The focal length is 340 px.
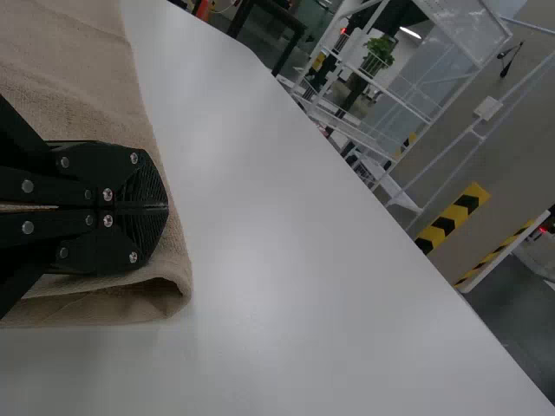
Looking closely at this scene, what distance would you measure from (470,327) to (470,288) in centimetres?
289.1

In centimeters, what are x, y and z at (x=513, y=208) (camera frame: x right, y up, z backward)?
(150.7, -1.6, -219.6)

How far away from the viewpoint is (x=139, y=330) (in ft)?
0.555

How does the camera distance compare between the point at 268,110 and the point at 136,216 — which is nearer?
the point at 136,216

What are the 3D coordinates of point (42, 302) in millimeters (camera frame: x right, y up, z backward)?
(-105, -43, -148)

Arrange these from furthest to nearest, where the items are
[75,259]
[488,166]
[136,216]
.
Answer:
[488,166]
[136,216]
[75,259]

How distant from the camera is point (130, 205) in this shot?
152 millimetres

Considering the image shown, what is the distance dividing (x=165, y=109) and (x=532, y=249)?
7035 millimetres

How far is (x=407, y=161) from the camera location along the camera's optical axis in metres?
2.410

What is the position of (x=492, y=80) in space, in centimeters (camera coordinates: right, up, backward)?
(126.8, 76.0, -203.7)

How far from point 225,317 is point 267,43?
6.903 meters

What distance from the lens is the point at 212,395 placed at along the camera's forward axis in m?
0.165

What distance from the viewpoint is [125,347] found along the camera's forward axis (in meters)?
0.159

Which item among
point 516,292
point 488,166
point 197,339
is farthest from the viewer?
point 516,292

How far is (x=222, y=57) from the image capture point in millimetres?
739

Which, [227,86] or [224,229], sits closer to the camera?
[224,229]

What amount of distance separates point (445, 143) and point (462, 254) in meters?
0.801

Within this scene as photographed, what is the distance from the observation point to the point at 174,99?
426 millimetres

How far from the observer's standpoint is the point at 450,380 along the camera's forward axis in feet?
0.923

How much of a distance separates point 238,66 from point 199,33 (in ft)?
0.480

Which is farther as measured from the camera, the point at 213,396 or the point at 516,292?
the point at 516,292

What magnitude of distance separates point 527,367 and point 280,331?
3092 millimetres

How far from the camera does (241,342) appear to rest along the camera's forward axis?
0.198 metres
